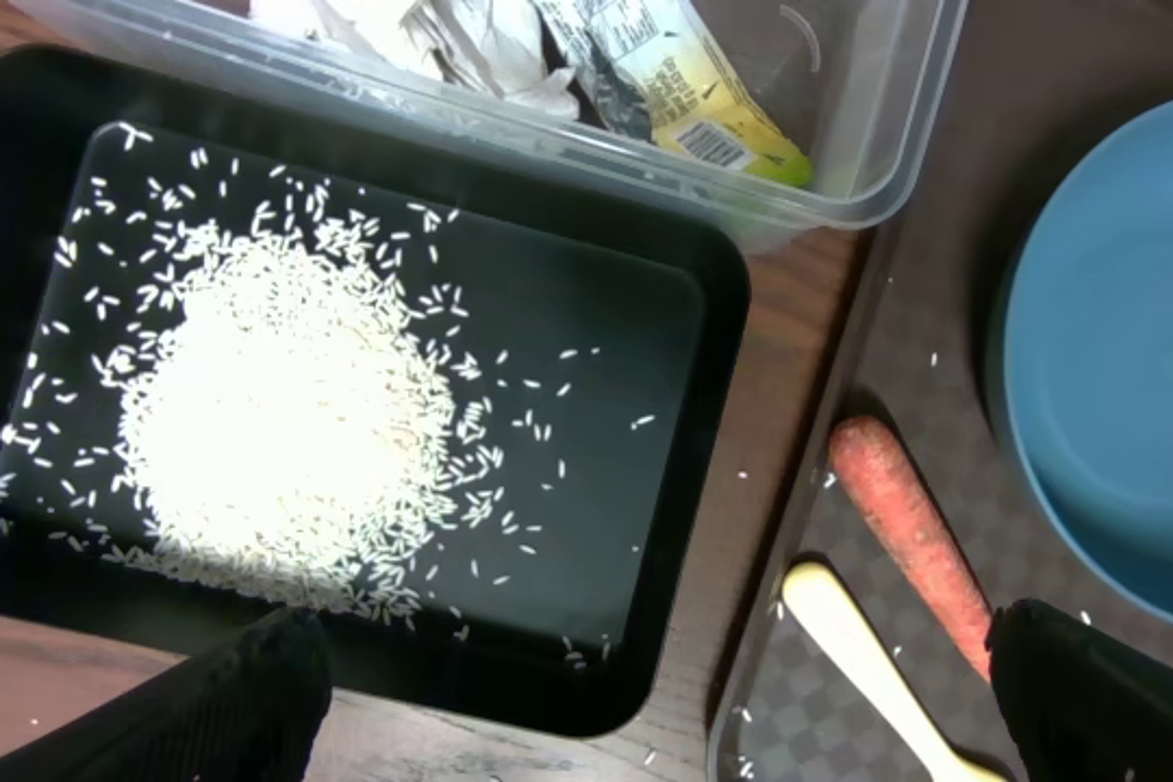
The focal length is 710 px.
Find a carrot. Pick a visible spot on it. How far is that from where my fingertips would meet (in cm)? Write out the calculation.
Where the fingertips would meet: at (648, 641), depth ≈ 9.5 cm
Carrot: at (874, 468), depth ≈ 27.1 cm
Ahead = object depth − fingertip depth = 27.1 − 9.5 = 17.6 cm
Right of the fingertips ≈ 8.5 cm
Down from the fingertips ≈ -0.4 cm
Distance = √(ahead² + right² + down²) = √(17.6² + 8.5² + (-0.4)²) = 19.5 cm
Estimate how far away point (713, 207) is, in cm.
22.1
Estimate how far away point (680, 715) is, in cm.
28.9
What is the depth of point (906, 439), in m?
0.295
